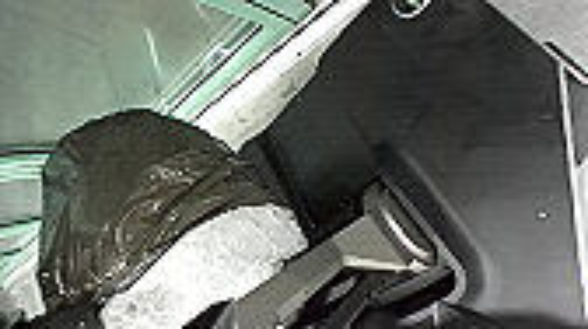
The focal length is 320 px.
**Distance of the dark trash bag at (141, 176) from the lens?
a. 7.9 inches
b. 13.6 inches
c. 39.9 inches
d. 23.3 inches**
b

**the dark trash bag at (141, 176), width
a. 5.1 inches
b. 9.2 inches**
b

